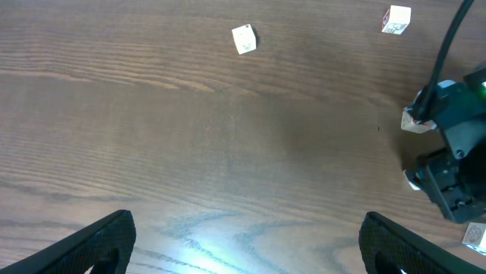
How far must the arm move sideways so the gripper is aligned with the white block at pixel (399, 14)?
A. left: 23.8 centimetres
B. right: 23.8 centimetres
B
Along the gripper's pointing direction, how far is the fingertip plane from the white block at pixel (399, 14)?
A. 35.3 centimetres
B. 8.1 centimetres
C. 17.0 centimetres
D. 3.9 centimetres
A
